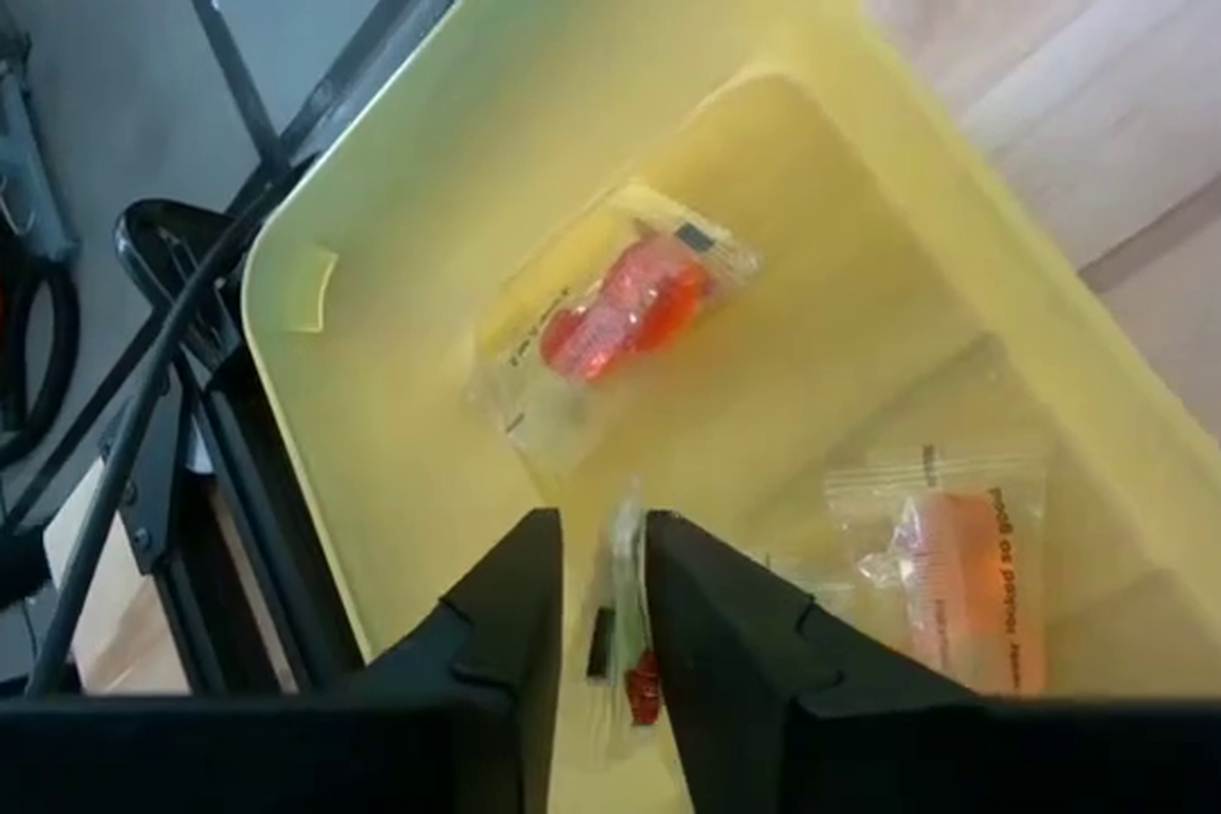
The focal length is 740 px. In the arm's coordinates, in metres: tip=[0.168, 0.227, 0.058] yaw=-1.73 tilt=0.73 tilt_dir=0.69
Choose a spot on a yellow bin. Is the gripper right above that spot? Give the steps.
Yellow bin: pixel (916, 331)
Where the gripper would land: (746, 526)
Error right in the picture ≈ 0.037 m
Error up in the picture ≈ 0.039 m
Picture right, in the arm's axes = (cos(yaw), sin(yaw)) = (cos(-1.73), sin(-1.73)) = (-0.159, -0.987)
Picture up, in the arm's axes = (-sin(yaw), cos(yaw)) = (0.987, -0.159)
Move = error right * picture right + error up * picture up = 0.037 * (-0.159, -0.987) + 0.039 * (0.987, -0.159) = (0.033, -0.043) m
Target = tip + move = (0.168, 0.227) + (0.033, -0.043) = (0.201, 0.184) m
Length of the move = sqrt(0.033^2 + (-0.043)^2) = 0.054 m
Lined up (within 0.02 m)? 0.054 >= 0.02, so no
